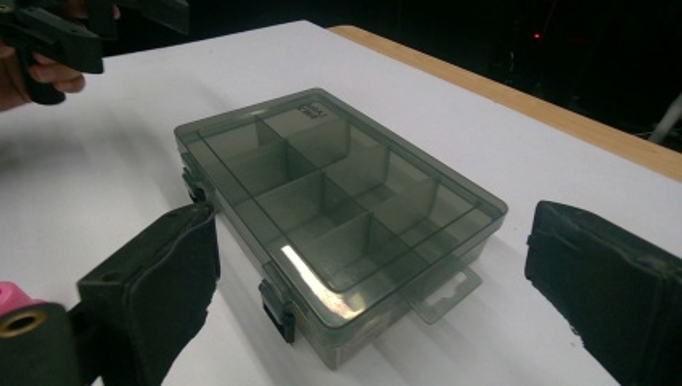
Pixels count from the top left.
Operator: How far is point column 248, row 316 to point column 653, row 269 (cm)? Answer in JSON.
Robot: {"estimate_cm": 18.4}
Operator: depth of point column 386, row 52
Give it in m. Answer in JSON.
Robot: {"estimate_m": 0.575}
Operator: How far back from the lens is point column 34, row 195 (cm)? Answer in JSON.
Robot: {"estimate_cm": 26.8}
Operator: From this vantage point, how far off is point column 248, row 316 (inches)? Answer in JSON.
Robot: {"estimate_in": 7.8}
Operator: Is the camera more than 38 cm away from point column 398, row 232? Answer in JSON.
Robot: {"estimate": false}
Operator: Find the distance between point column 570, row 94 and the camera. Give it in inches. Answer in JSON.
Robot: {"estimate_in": 57.9}
